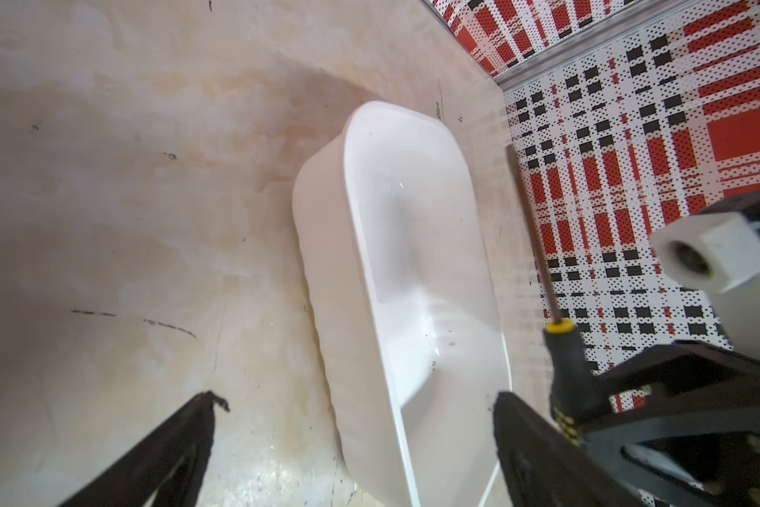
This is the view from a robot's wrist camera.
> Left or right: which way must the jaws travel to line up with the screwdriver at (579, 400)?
Right
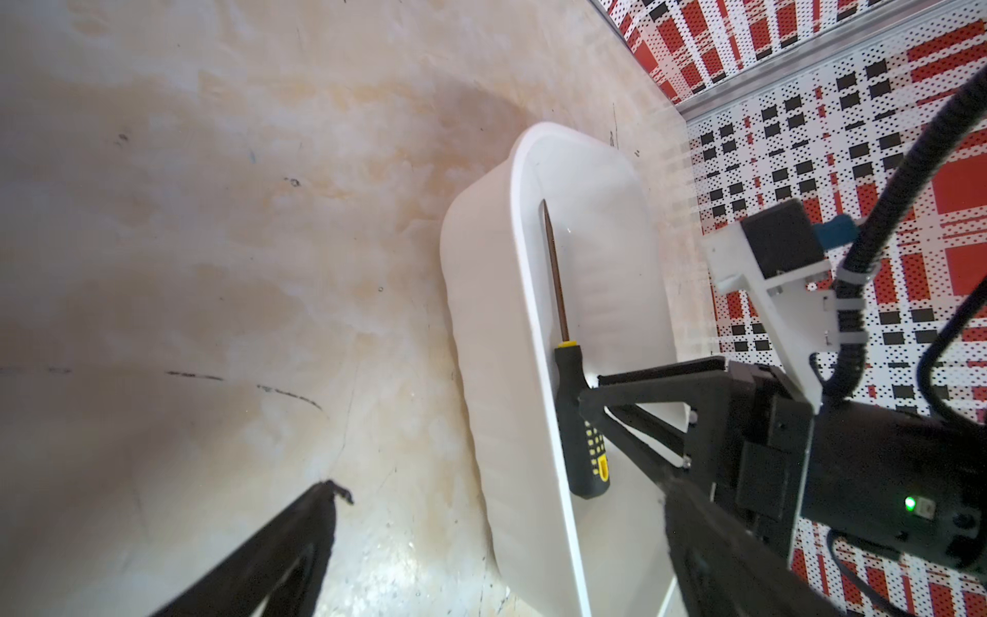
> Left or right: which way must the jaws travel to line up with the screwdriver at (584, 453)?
Right
